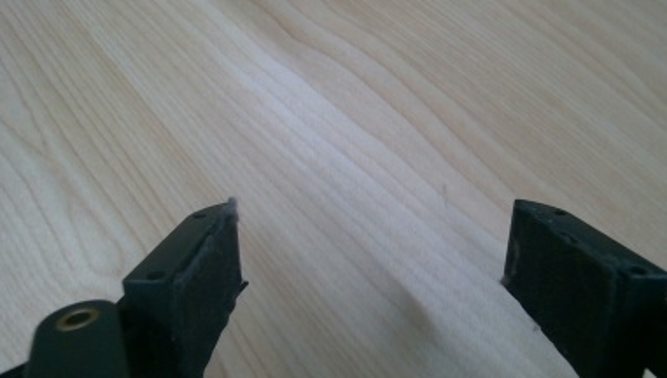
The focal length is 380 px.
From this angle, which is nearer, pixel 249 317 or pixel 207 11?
pixel 249 317

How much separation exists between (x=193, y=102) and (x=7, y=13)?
3.51 inches

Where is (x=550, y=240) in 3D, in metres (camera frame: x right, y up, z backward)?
(0.044, -0.011, -0.076)

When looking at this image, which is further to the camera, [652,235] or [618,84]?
[618,84]

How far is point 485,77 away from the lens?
18.0cm

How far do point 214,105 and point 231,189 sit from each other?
0.04 meters

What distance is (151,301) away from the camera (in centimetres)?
6.2

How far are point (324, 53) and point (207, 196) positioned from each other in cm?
8.5

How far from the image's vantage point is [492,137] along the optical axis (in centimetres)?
16.4

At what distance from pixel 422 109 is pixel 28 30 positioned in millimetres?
168

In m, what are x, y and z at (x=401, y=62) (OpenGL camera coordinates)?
(0.032, 0.059, -0.178)

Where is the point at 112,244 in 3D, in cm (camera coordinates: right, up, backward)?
(-7.2, -1.8, -12.5)

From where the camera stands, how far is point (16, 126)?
140 millimetres

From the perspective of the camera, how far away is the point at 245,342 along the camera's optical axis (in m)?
0.12

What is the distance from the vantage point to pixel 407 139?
15.8 centimetres

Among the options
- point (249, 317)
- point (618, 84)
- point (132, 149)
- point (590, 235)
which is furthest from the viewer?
point (618, 84)

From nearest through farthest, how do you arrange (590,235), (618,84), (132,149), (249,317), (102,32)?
(590,235), (249,317), (132,149), (102,32), (618,84)

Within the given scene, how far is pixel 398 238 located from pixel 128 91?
12.0cm

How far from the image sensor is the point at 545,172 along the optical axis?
0.16 metres

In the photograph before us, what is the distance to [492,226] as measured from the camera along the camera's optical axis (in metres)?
0.14

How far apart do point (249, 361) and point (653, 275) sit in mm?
102

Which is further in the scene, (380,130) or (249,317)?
(380,130)

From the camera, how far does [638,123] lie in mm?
180
